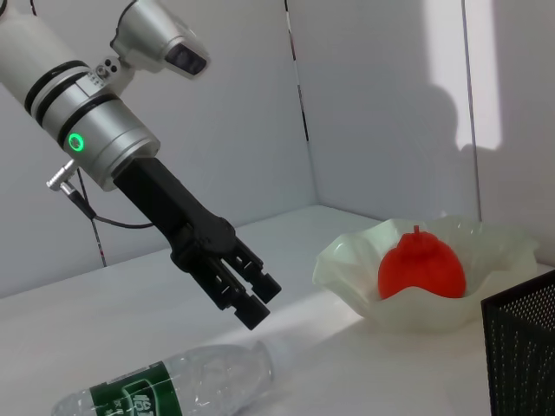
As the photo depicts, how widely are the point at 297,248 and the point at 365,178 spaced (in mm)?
165

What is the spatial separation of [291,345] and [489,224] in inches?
10.25

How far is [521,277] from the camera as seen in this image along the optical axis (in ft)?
1.526

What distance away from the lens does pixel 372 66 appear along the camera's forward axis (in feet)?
2.458

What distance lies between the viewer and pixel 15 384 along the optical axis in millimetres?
529

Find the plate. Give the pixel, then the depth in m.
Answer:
[346, 269], 0.580 m

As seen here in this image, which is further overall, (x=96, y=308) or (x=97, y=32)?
(x=97, y=32)

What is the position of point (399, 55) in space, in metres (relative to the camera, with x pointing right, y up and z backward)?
(0.152, 0.202, -0.693)

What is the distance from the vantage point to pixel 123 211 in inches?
34.01

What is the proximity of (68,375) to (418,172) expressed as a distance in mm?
495

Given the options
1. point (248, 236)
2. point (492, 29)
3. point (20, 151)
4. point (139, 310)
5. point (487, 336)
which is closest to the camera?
point (487, 336)

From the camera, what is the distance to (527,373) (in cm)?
28.0

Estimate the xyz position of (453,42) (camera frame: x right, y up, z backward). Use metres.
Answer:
(0.195, 0.191, -0.607)

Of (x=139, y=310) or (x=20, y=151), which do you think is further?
(x=20, y=151)

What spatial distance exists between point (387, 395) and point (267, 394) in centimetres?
9.7

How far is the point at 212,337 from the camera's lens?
55.1cm

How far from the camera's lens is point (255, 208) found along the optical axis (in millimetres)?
962

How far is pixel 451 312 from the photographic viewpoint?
458mm
